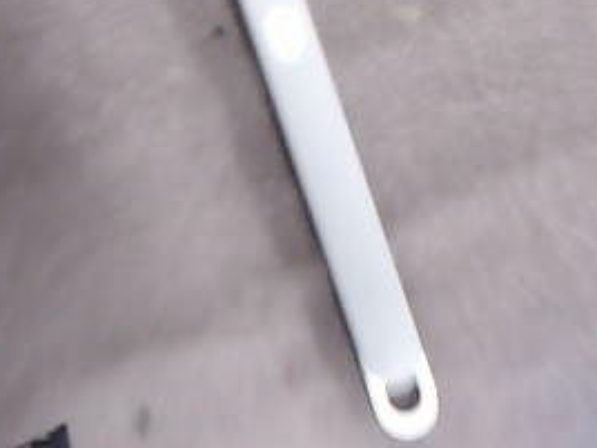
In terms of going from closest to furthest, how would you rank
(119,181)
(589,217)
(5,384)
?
(5,384)
(119,181)
(589,217)

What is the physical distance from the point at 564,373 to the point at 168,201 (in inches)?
5.29

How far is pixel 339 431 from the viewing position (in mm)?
295

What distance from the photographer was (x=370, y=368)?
296 millimetres

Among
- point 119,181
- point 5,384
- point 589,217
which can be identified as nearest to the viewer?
point 5,384

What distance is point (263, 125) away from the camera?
12.54 inches

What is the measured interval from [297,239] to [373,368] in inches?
1.81

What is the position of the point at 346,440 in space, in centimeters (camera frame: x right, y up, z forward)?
(1.4, -6.3, 29.4)

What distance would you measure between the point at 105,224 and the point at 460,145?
0.115 meters

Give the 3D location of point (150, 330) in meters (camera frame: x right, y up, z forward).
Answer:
(-0.042, -0.030, 0.292)

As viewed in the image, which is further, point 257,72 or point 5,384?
point 257,72

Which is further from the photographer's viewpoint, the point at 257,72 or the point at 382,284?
the point at 257,72

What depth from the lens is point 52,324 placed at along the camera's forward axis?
0.288m

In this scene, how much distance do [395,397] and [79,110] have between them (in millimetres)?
126

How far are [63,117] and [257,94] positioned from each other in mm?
58

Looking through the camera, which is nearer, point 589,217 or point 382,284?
point 382,284

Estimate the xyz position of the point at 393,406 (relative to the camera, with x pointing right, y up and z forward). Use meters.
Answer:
(0.028, -0.055, 0.299)

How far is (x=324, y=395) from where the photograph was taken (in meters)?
0.297

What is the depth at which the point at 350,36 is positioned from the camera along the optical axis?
0.334 metres

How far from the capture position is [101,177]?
0.994 feet

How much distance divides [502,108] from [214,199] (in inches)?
4.07

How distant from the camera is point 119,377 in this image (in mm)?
287

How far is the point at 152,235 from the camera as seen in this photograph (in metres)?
0.301
